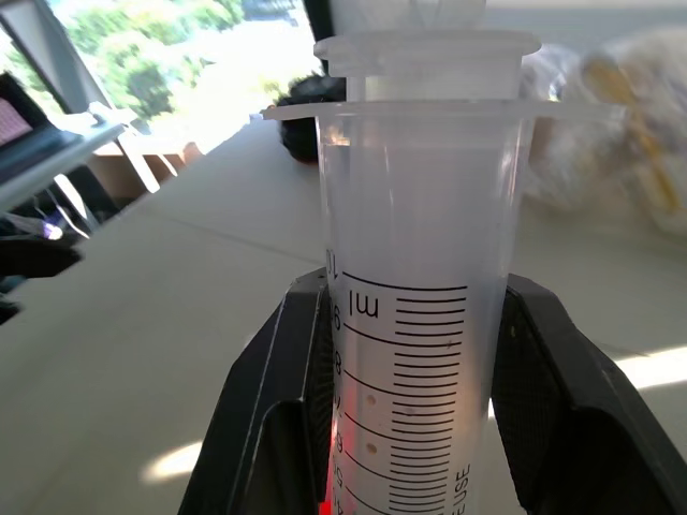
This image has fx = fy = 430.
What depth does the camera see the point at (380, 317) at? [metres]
It's about 0.073 m away.

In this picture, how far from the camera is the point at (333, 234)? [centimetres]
I'd estimate 7.5 cm.

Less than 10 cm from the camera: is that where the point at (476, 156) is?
yes

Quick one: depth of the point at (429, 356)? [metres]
About 0.074 m.

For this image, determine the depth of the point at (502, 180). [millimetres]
Approximately 67 mm.

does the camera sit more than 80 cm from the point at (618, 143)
no

